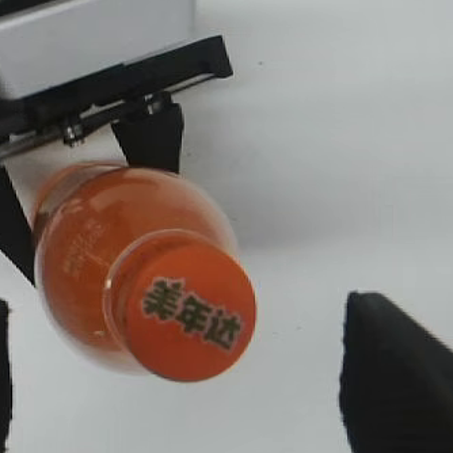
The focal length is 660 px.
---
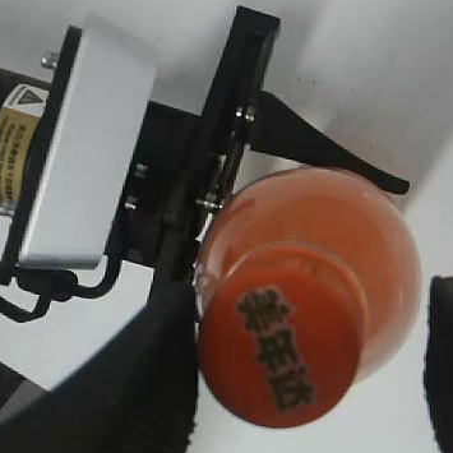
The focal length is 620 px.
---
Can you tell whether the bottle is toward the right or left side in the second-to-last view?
left

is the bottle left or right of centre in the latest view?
right

